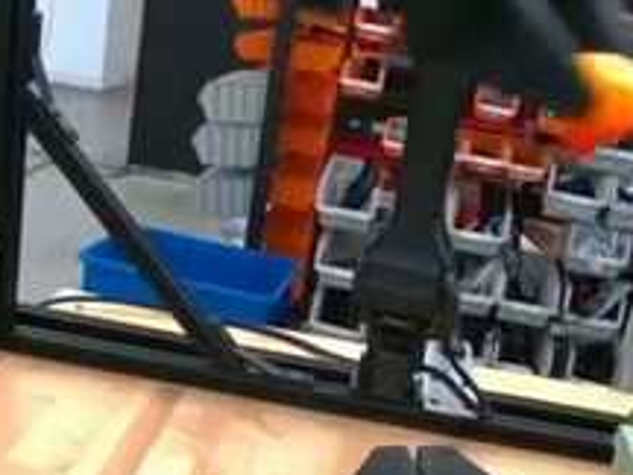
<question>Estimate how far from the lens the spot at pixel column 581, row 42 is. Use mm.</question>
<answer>359 mm</answer>
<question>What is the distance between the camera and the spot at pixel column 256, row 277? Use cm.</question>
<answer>260.2 cm</answer>
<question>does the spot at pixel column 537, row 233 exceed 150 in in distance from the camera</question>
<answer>No</answer>
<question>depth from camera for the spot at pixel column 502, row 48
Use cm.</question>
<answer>34.3 cm</answer>
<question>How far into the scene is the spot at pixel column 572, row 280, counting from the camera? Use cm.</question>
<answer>247.2 cm</answer>
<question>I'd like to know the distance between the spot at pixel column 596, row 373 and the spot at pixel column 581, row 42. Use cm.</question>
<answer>226.0 cm</answer>
